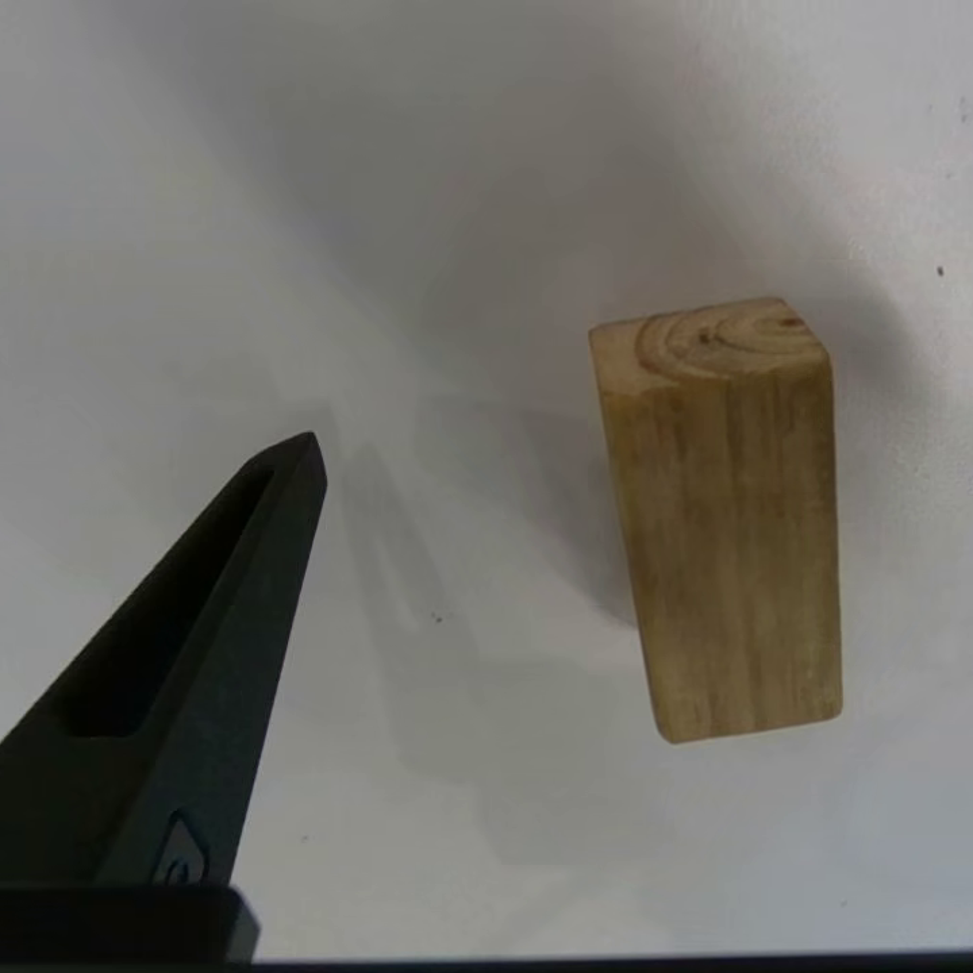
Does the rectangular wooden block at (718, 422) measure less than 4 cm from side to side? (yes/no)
Yes.
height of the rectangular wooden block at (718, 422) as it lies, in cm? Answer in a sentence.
I'd say 3.0 cm.
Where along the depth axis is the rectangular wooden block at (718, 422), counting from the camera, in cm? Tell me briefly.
11.4 cm.
